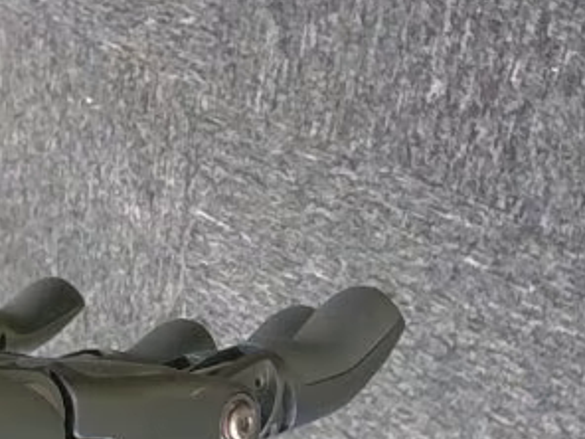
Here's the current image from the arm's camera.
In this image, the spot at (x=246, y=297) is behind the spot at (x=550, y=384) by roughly 18.7 cm.
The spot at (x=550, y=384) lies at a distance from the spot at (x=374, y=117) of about 25.9 cm.
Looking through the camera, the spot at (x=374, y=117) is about 74.4 cm away.
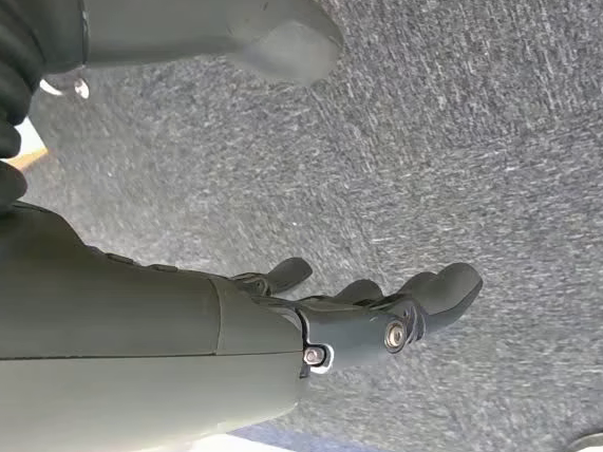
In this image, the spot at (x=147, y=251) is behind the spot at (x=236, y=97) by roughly 54.0 cm.
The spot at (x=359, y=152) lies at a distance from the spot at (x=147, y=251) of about 90.1 cm.
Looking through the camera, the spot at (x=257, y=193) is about 102.7 cm away.
